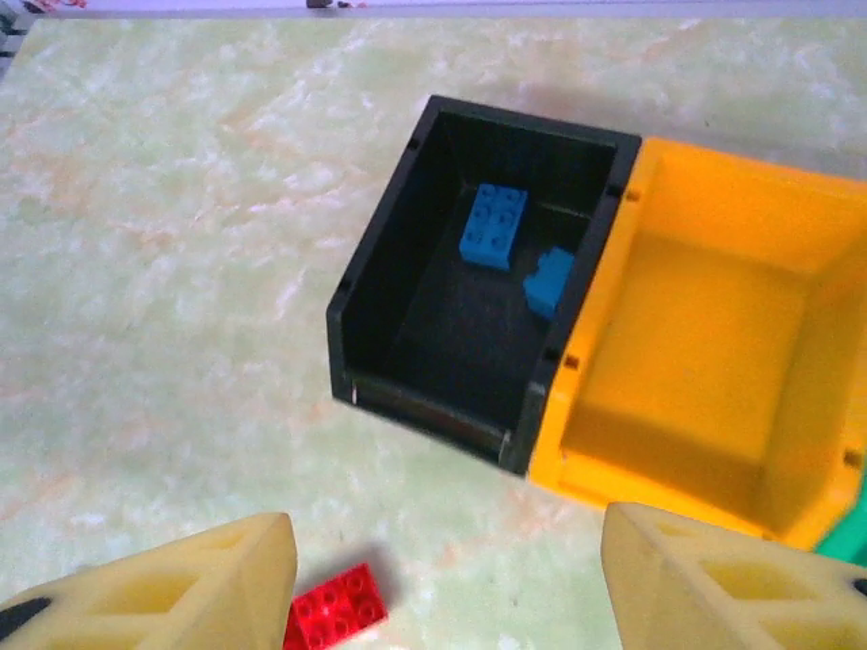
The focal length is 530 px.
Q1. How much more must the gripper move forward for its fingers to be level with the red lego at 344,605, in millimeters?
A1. 127 mm

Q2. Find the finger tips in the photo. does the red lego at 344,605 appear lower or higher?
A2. lower

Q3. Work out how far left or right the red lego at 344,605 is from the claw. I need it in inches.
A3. 2.1 in to the left

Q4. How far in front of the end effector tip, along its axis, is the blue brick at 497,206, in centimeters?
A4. 26.6 cm

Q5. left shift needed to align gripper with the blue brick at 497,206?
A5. no

